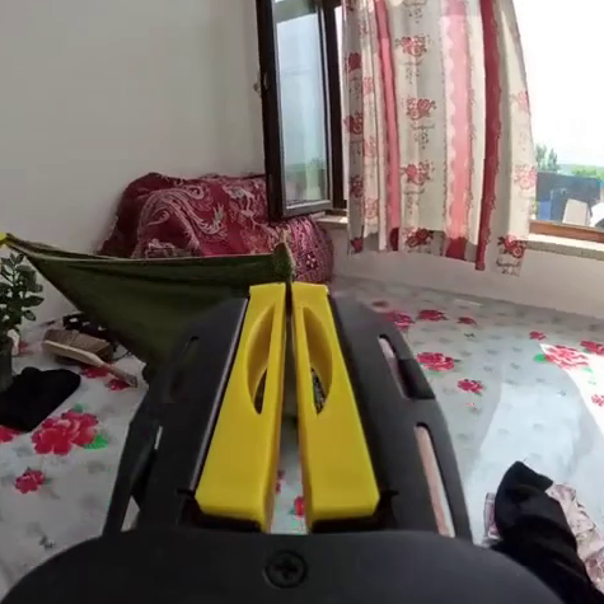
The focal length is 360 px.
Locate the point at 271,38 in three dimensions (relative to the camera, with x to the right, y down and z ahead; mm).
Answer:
(-126, -1251, 1432)

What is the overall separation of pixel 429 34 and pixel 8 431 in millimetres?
2243

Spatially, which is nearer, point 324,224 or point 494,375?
point 494,375

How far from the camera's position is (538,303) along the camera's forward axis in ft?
5.176

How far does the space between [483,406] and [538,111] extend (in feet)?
4.943

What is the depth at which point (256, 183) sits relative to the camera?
1832 mm

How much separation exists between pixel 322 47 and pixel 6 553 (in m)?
2.538

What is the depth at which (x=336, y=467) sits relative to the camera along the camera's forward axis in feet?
0.216

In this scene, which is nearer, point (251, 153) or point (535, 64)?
point (535, 64)

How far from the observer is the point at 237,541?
0.049 m

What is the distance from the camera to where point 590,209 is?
1.504 meters

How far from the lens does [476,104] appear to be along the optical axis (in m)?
1.376

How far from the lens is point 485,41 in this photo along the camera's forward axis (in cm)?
122.2

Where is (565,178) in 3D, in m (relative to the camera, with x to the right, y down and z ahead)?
(1.384, -0.626, 1.524)

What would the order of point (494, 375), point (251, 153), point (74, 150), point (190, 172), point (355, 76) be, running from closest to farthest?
point (494, 375)
point (74, 150)
point (355, 76)
point (190, 172)
point (251, 153)

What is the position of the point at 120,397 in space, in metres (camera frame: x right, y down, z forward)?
(-0.547, 0.292, 0.976)

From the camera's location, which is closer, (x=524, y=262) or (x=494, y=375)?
(x=494, y=375)

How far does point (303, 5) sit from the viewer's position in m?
1.647

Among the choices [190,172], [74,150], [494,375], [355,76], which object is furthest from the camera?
[190,172]

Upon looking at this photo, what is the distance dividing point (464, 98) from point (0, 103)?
2.014 m

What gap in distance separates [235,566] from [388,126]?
71.94 inches

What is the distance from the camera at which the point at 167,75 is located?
5.170 feet

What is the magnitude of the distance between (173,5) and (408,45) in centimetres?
126.4
